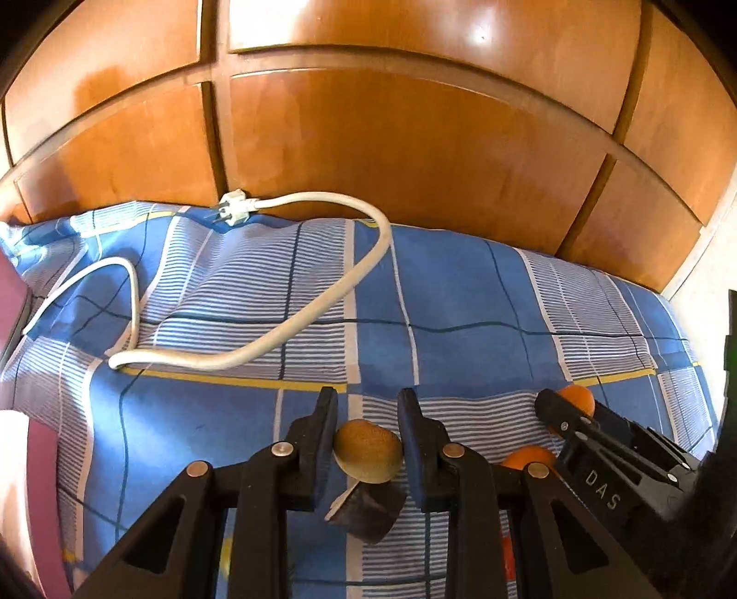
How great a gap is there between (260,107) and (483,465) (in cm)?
26.2

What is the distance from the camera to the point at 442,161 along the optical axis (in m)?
0.213

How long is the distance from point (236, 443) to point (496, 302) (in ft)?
0.652

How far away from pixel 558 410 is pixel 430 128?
0.226 m

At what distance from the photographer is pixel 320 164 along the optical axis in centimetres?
21.3

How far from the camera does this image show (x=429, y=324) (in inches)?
7.35

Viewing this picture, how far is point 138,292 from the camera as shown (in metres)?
0.177

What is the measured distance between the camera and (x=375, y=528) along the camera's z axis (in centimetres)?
9.5

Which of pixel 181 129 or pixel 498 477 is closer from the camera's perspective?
pixel 498 477

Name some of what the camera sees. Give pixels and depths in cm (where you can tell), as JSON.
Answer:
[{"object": "wooden headboard", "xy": [415, 138], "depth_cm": 19.7}, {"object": "kiwi", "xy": [367, 454], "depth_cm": 9.5}, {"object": "bed", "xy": [461, 295], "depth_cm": 20.3}, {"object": "white cable", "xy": [277, 341]}, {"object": "dark cut-off chunk", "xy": [369, 514], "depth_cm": 9.7}]

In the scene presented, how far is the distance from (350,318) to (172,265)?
156mm

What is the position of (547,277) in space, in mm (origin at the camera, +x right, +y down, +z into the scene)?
(177, -43, 233)

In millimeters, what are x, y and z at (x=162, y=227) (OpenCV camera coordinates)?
(-186, -86, 200)

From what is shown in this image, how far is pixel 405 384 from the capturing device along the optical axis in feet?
0.524

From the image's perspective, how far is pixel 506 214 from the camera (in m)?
0.252

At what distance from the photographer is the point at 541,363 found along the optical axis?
0.585ft

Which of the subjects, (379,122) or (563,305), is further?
(563,305)
